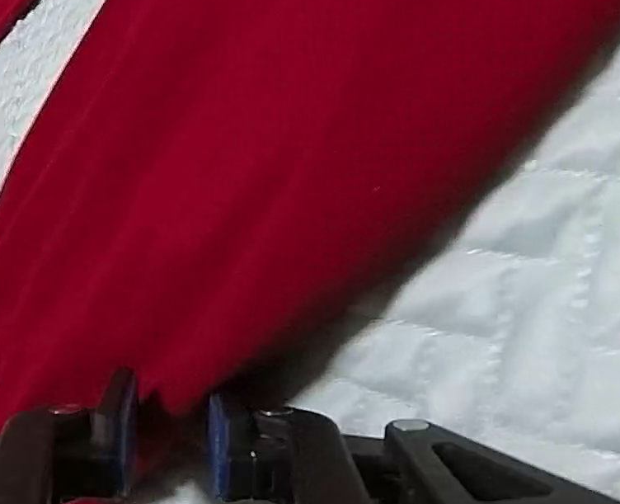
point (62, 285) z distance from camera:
22.2 centimetres
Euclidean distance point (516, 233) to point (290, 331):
5.8 centimetres
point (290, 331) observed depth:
14.7 centimetres
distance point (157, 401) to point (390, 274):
6.4 centimetres
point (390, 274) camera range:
14.1 centimetres
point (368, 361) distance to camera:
14.0 centimetres
